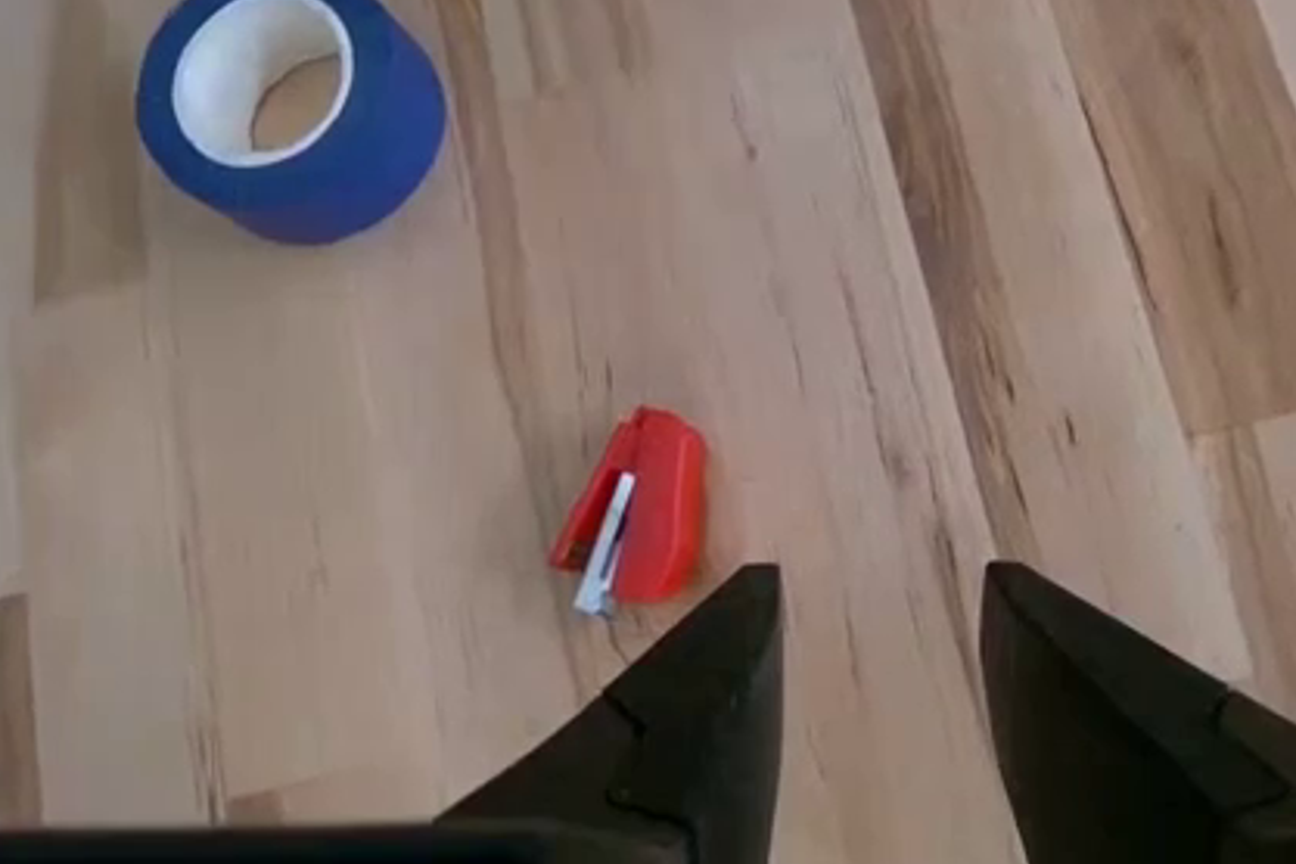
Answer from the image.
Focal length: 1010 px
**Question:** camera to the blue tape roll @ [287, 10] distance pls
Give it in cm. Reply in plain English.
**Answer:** It's roughly 23.1 centimetres from the lens.

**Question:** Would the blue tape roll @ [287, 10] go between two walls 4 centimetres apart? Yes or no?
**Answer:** no

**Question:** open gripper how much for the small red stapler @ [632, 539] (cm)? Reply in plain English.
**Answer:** That'd be about 2.6 centimetres.

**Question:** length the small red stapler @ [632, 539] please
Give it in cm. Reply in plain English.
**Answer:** 4.3 centimetres or so.

